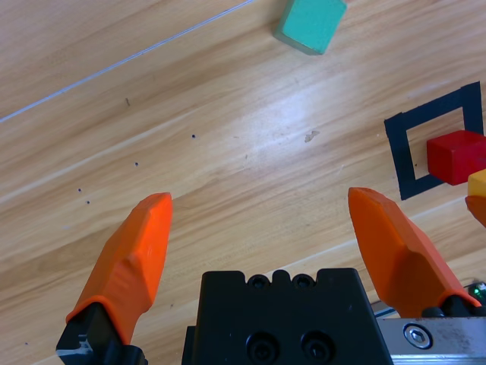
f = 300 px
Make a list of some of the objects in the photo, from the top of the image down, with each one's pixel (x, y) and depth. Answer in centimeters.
- green block: [309, 26], 23.6 cm
- red cube: [453, 157], 28.9 cm
- yellow block: [477, 181], 26.7 cm

